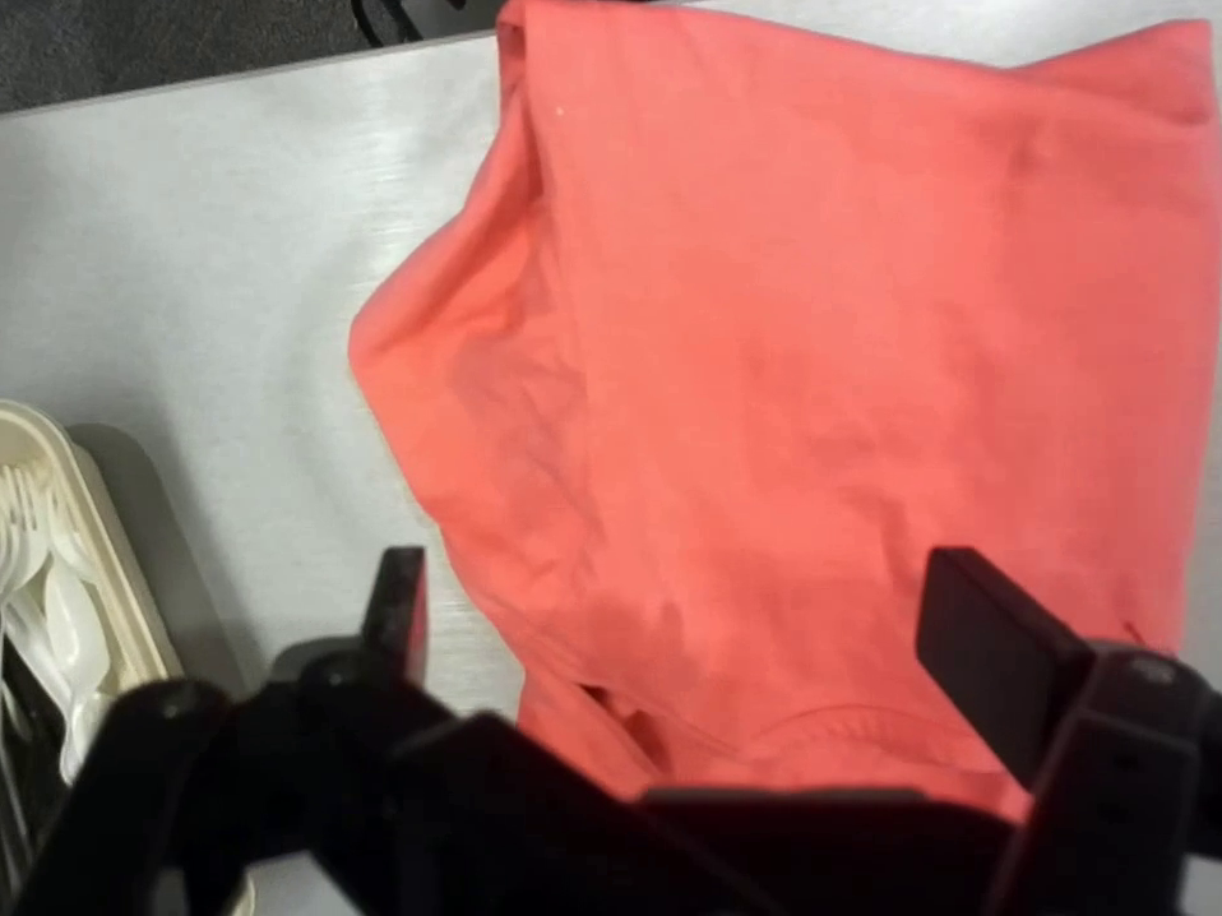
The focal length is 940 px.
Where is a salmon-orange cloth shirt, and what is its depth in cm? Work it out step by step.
Location: (855, 393)
Opposite edges: (363, 392), (1208, 422)
Apparent span = sqrt((1208 - 363)^2 + (422 - 392)^2) = 846 px
Actual span: about 25.7 cm
Depth = focal length * actual span / apparent span = 940 * 25.7 / 846 = 28.6 cm
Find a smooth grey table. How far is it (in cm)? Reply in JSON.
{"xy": [242, 254], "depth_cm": 34.3}
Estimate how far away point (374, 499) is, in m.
0.353
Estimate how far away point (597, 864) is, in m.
0.077
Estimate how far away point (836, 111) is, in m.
0.260
